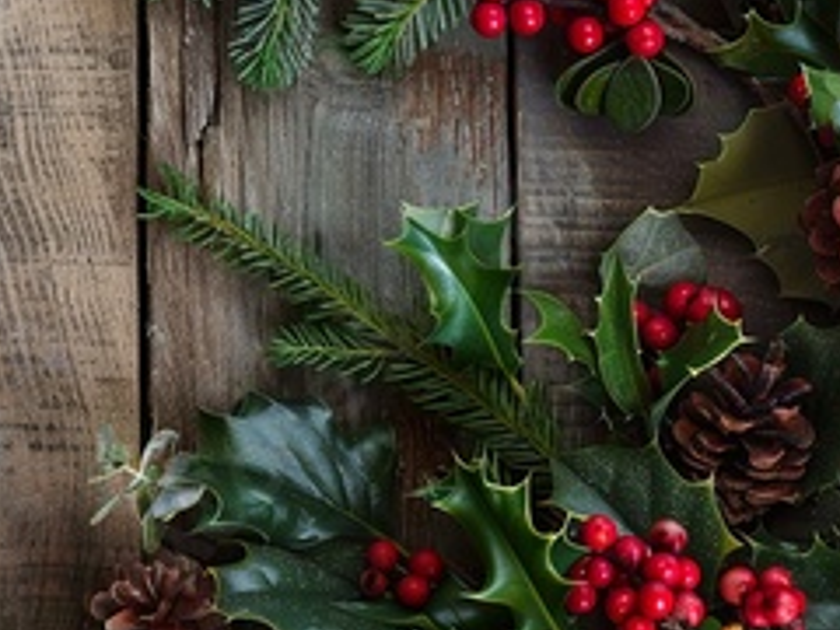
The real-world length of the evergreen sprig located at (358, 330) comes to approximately 13 cm.
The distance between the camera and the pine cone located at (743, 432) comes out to 89 cm.
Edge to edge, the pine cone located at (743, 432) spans 4 cm.
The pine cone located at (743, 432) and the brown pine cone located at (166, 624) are 16 cm apart.
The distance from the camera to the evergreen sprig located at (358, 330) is 92 cm.
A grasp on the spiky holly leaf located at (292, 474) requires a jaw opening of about 4 cm.
